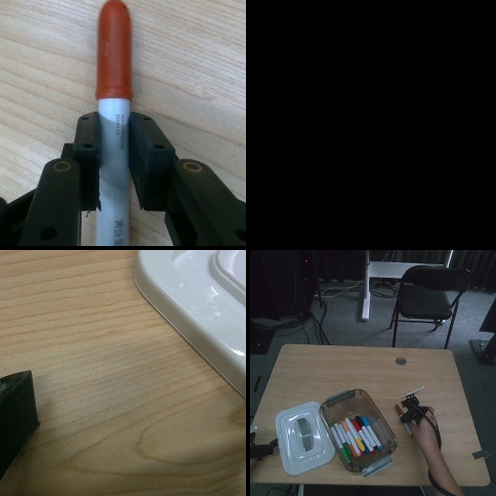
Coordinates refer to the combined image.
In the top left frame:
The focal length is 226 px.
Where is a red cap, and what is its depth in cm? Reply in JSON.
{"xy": [114, 60], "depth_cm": 8.8}
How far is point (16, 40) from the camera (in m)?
0.121
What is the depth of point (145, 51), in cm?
11.4
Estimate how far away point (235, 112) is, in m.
0.108
